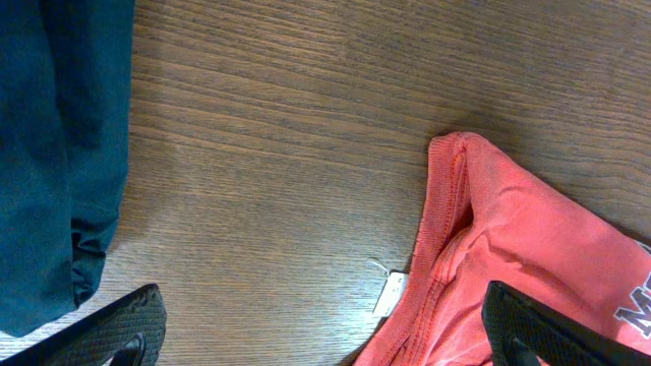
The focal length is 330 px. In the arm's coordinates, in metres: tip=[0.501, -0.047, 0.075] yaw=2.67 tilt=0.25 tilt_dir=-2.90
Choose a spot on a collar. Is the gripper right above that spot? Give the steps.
Collar: pixel (439, 266)
Where the gripper would land: (296, 203)
Offset right in the image: about 0.085 m
Offset up in the image: about -0.043 m
Image right, in the arm's axes = (cos(yaw), sin(yaw)) = (cos(2.67), sin(2.67)) = (-0.891, 0.454)
Image up, in the arm's axes = (-sin(yaw), cos(yaw)) = (-0.454, -0.891)
Move = offset right * image right + offset up * image up = 0.085 * (-0.891, 0.454) + (-0.043) * (-0.454, -0.891) = (-0.056, 0.077) m
Goal = tip + move = (0.501, -0.047) + (-0.056, 0.077) = (0.445, 0.030) m
Distance to move = sqrt((-0.056)^2 + 0.077^2) = 0.095 m
Lined up (within 0.02 m)? 0.095 >= 0.02, so no
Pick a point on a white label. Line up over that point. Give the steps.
White label: pixel (390, 293)
Where the gripper would land: (296, 203)
Offset right in the image: about 0.058 m
Offset up in the image: about -0.063 m
Image right, in the arm's axes = (cos(yaw), sin(yaw)) = (cos(2.67), sin(2.67)) = (-0.891, 0.454)
Image up, in the arm's axes = (-sin(yaw), cos(yaw)) = (-0.454, -0.891)
Move = offset right * image right + offset up * image up = 0.058 * (-0.891, 0.454) + (-0.063) * (-0.454, -0.891) = (-0.023, 0.082) m
Goal = tip + move = (0.501, -0.047) + (-0.023, 0.082) = (0.478, 0.035) m
Distance to move = sqrt((-0.023)^2 + 0.082^2) = 0.085 m
Lined up to begin with (within 0.02 m)? 0.085 >= 0.02, so no
